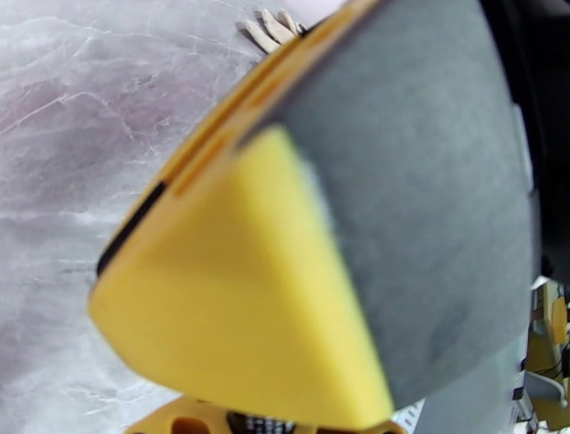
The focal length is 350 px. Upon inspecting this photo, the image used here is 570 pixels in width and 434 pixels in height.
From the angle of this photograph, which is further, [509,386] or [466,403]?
[509,386]

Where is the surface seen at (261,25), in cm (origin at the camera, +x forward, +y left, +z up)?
(39.1, 2.7, 24.6)

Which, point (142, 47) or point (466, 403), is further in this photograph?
point (466, 403)

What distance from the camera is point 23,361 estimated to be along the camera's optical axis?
0.14 m

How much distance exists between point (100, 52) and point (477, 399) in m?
0.66

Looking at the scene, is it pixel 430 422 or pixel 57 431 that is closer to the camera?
pixel 57 431

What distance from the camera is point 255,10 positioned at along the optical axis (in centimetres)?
39.7

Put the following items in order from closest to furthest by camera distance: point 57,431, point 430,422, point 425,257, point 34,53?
point 425,257 < point 57,431 < point 34,53 < point 430,422

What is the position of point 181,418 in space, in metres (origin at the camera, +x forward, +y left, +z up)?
(0.066, 0.023, -0.046)

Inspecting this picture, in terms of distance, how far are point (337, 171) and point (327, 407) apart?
0.03 m

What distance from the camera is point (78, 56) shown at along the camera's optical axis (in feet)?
0.73

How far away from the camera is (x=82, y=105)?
8.51 inches

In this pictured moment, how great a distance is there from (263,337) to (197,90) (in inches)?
11.71

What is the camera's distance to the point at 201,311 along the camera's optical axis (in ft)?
0.10

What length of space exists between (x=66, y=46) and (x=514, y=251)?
319 mm

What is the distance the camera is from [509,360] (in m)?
0.54

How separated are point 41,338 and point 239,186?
20.3 cm

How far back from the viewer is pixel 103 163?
0.21m

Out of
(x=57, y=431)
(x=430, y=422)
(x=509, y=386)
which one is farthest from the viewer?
(x=509, y=386)

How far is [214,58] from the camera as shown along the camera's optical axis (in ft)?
1.04

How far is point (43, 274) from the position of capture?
16.7 centimetres

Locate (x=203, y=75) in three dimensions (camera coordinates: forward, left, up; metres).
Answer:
(0.300, 0.076, 0.134)
